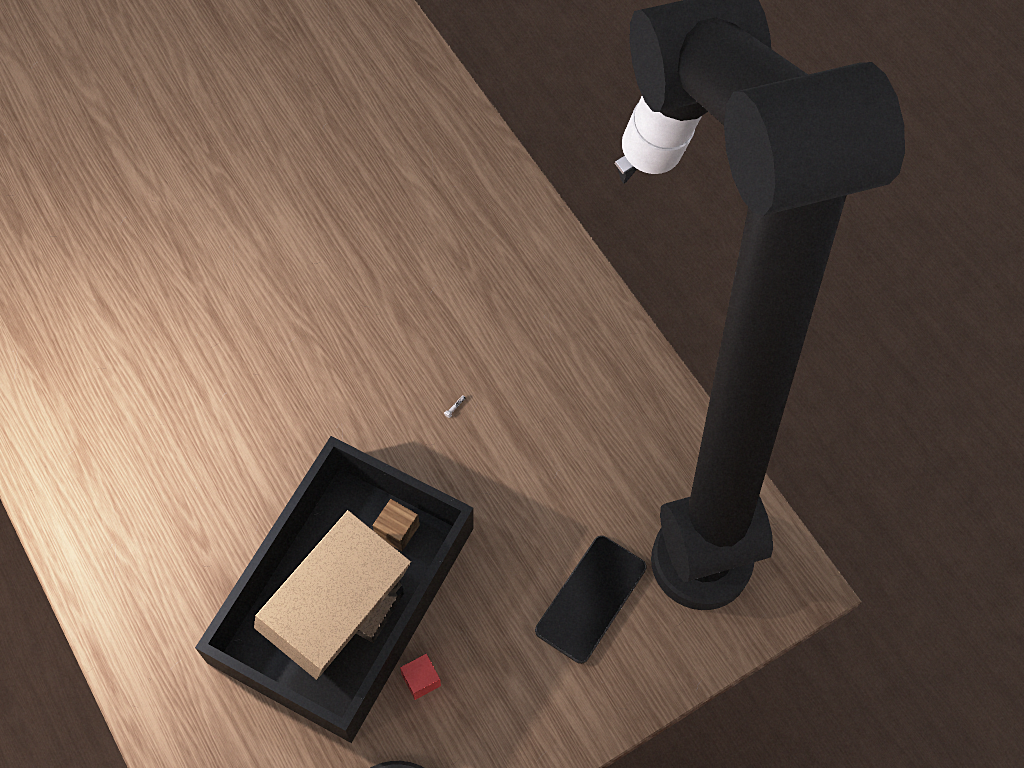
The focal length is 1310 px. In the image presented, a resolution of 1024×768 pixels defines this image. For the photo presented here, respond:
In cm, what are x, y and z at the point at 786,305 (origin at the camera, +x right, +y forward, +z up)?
(23.1, 110.1, 6.6)

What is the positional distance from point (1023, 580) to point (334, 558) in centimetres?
153.9

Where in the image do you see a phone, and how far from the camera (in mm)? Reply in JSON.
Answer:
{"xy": [590, 599], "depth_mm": 1601}

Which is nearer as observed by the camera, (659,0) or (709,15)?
(709,15)

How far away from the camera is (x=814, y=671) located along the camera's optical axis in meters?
2.39

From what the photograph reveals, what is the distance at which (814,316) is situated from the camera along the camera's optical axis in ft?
8.90

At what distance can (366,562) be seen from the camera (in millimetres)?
1496

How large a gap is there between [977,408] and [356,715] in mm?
1632

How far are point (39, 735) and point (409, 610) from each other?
1.12 metres

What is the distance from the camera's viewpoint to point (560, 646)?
157.5 centimetres

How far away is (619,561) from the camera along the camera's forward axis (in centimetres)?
162.3

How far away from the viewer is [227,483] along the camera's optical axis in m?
1.67

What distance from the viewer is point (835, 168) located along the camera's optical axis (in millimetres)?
949

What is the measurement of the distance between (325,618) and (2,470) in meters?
0.51

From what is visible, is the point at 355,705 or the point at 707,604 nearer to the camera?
the point at 355,705

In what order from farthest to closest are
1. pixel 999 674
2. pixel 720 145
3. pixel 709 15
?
1. pixel 720 145
2. pixel 999 674
3. pixel 709 15

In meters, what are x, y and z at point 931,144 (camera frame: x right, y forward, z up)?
(0.933, 2.910, 0.533)

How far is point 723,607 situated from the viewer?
1609mm
